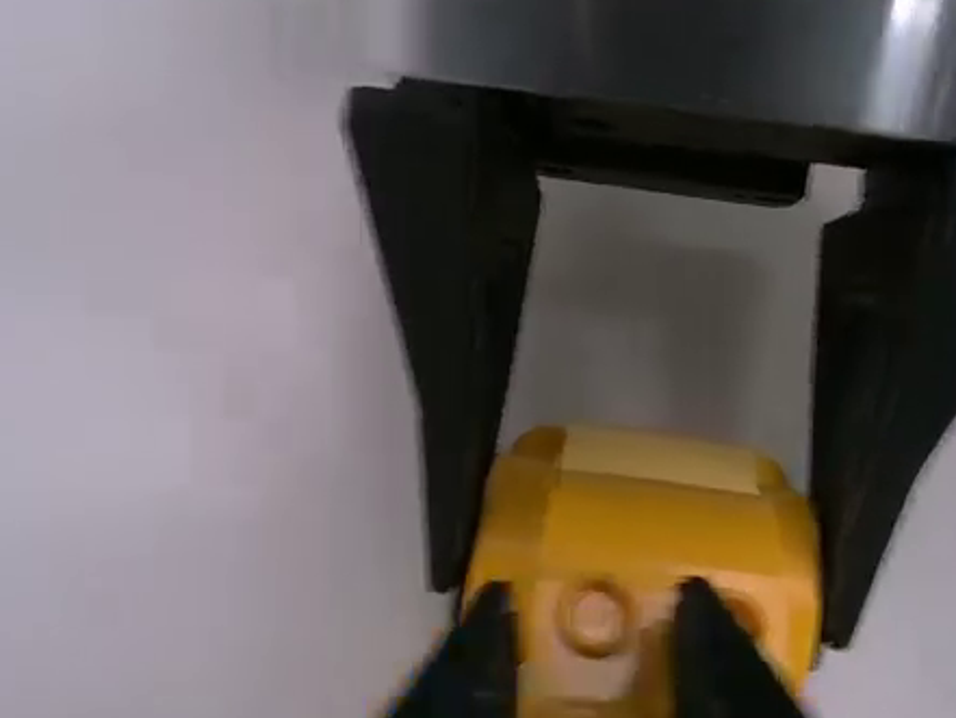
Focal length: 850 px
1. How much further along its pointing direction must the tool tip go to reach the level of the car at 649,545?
16 millimetres.
